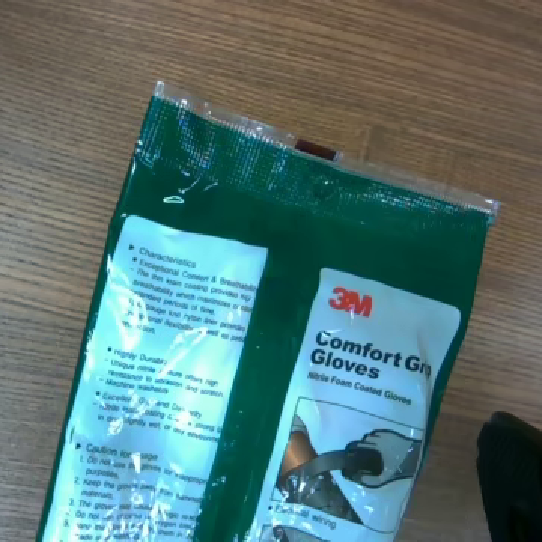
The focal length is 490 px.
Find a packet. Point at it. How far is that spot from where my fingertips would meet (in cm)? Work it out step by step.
Where the fingertips would meet: at (221, 445), depth ~ 9.5 cm
Packet: at (286, 288), depth ~ 17.1 cm
Forward = object depth - fingertip depth = 17.1 - 9.5 = 7.6 cm
Right of the fingertips ~ 2.2 cm
Down from the fingertips ~ -2.8 cm
Distance = sqrt(forward**2 + right**2 + down**2) = sqrt(7.6**2 + 2.2**2 + (-2.8)**2) = 8.4 cm
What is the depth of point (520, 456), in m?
0.08
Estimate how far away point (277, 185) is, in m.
0.17
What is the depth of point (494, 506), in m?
0.09
